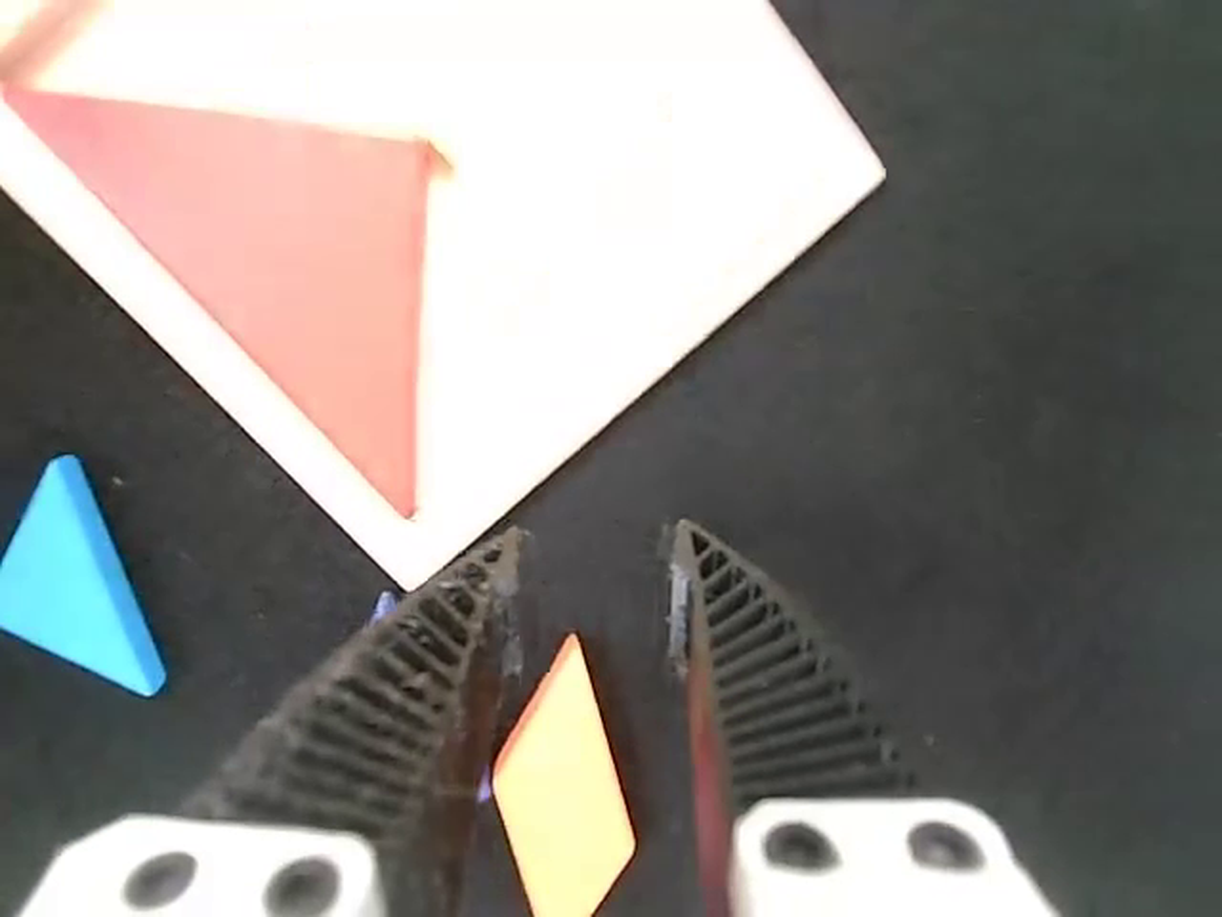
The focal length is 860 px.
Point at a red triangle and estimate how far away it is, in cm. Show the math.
Position in the image: (289, 230)
Endpoints: (203, 306), (376, 139)
Apparent size = sqrt((376 - 203)^2 + (306 - 139)^2) = 240 px
True size ≈ 4.4 cm
Distance = focal length * true size / apparent size = 860 * 4.4 / 240 = 15.8 cm
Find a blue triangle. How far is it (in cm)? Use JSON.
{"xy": [77, 575], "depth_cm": 15.9}
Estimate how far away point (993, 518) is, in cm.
18.8
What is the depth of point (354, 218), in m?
0.159
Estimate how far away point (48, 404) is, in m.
0.160
